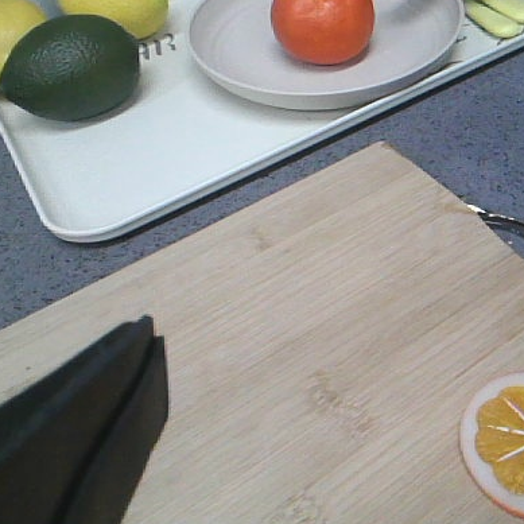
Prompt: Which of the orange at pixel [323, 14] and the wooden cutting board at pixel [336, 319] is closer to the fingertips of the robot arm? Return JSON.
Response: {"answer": "wooden cutting board"}

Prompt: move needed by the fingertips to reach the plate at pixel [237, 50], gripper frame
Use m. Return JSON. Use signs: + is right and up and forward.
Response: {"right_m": -0.085, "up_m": 0.008, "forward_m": 0.414}

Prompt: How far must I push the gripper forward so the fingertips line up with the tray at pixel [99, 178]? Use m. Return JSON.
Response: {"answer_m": 0.282}

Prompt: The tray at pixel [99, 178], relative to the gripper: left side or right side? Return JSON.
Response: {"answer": "left"}

